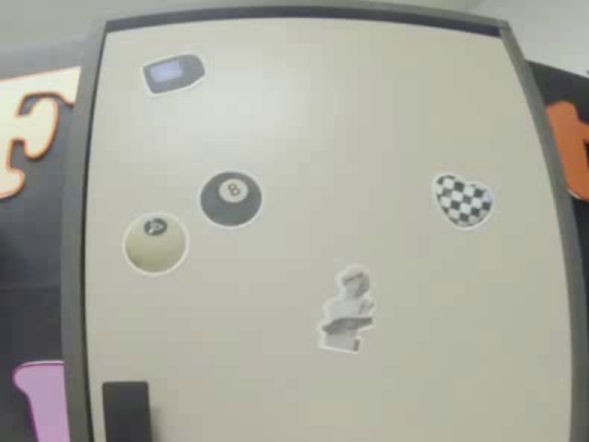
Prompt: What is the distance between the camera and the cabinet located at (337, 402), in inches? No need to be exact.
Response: 12

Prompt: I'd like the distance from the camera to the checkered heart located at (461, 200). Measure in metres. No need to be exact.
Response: 0.37

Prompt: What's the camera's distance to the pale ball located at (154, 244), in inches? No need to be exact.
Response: 13

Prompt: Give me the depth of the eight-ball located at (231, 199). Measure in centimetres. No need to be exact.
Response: 36

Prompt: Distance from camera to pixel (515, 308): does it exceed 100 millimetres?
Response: yes

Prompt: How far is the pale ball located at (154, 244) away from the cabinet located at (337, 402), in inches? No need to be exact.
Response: 7

